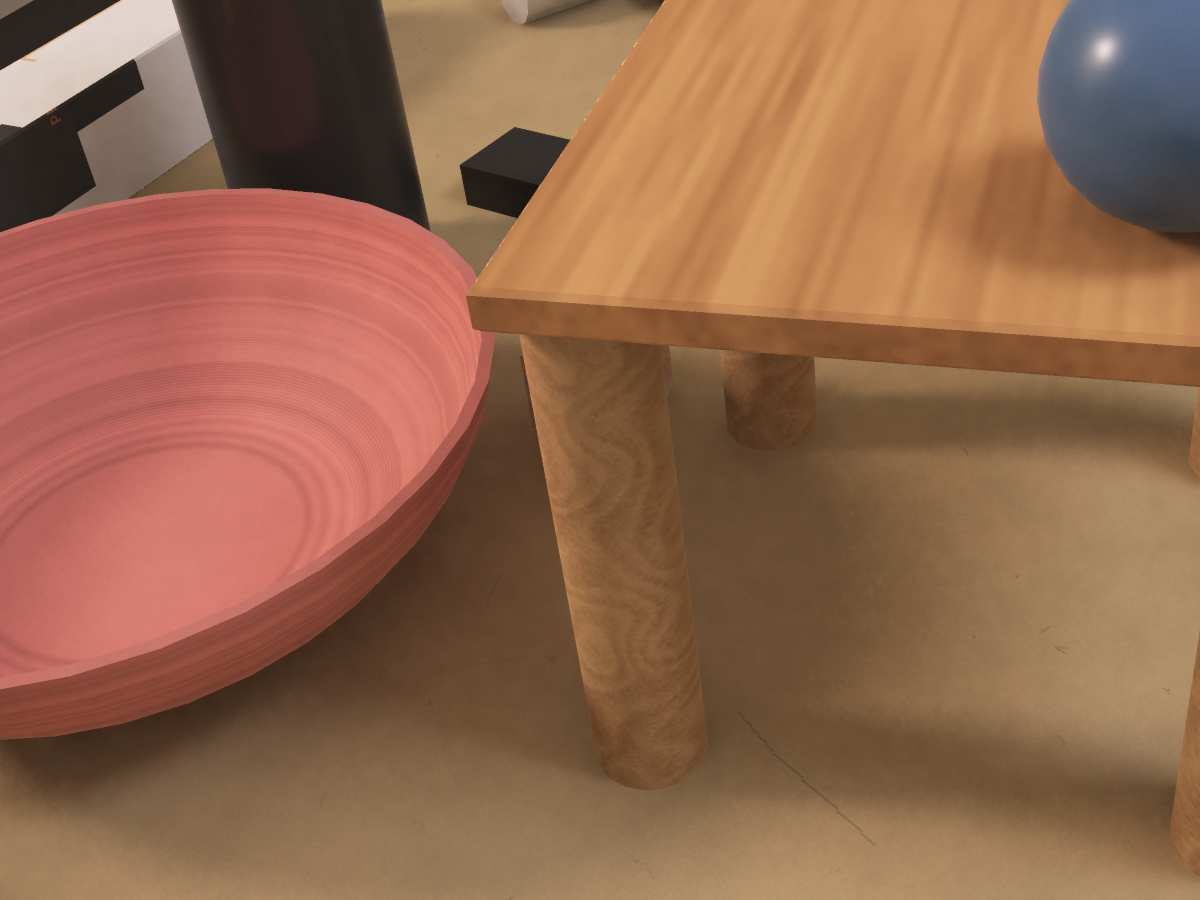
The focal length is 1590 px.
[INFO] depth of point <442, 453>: 312 millimeters
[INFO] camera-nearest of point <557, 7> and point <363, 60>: Point <363, 60>
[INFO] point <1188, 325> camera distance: 207 millimeters
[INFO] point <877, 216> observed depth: 238 millimeters
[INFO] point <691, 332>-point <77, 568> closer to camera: Point <691, 332>
